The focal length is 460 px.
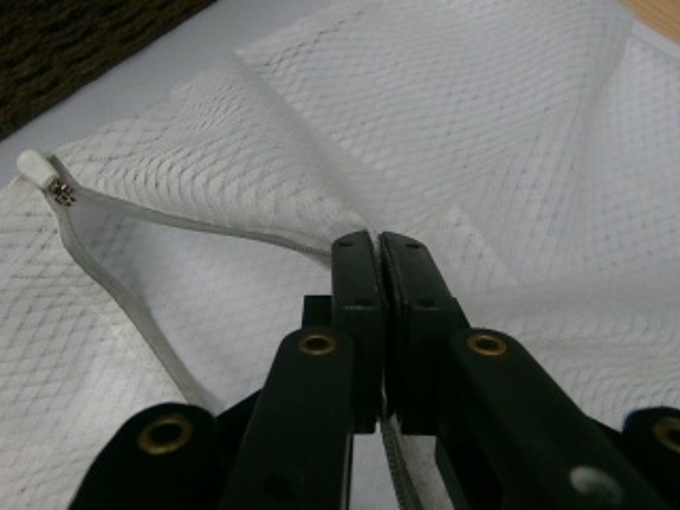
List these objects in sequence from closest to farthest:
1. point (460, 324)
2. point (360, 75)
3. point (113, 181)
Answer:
point (460, 324) → point (113, 181) → point (360, 75)

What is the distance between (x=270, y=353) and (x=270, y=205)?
68 millimetres

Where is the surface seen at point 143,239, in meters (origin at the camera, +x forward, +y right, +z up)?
(0.210, -0.090, 0.007)

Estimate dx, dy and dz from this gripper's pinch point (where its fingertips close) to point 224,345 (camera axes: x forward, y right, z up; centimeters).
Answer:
(8.9, -5.8, -3.3)

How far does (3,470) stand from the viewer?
18.1 cm

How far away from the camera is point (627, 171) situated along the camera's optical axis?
240mm

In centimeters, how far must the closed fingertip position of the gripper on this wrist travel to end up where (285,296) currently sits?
10.2

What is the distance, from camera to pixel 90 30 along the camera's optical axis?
8.84 inches

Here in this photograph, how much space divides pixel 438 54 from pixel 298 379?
242 millimetres

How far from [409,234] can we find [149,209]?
0.376ft

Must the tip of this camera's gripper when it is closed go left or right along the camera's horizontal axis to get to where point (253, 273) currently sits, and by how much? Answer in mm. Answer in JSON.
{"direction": "left", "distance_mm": 47}

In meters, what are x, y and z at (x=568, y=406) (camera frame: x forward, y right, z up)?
(0.060, 0.030, -0.020)

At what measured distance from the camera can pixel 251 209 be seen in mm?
174

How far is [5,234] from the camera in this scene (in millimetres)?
191

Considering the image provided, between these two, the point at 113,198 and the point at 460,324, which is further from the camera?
the point at 113,198

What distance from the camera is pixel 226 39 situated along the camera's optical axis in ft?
0.843

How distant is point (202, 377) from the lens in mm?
197

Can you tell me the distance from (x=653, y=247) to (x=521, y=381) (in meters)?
0.205

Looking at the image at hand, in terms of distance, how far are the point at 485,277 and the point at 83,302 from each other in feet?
0.589

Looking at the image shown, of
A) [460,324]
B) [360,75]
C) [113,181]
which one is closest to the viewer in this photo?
[460,324]

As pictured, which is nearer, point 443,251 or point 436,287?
point 436,287

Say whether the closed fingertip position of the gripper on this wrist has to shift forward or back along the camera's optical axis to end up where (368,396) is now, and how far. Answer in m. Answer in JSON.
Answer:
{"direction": "back", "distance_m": 0.030}

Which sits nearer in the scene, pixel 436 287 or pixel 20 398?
pixel 436 287

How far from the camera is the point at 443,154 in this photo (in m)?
0.236

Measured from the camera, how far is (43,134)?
9.24 inches

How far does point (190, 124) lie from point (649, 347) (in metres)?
0.226

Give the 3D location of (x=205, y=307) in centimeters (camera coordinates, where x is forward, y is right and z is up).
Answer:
(20.6, -6.0, -2.3)
